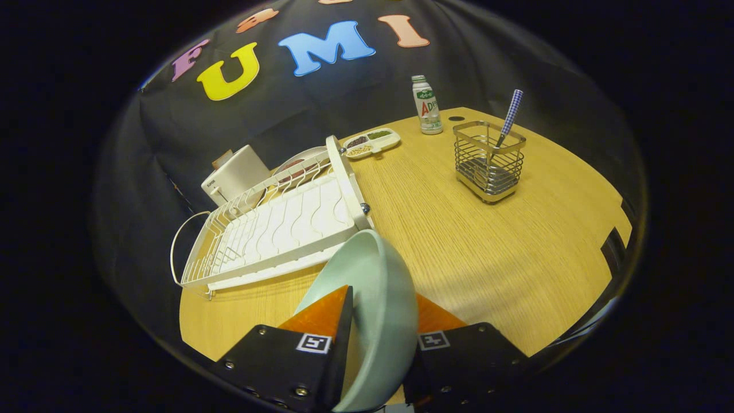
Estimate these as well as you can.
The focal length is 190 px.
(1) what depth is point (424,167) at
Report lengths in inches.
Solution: about 13.7in
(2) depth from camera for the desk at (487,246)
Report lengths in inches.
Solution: about 7.6in
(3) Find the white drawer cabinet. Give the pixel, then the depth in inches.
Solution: I can't answer that: there isn't a white drawer cabinet in the photo.
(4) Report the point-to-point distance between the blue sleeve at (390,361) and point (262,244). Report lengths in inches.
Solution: I don't see a blue sleeve.
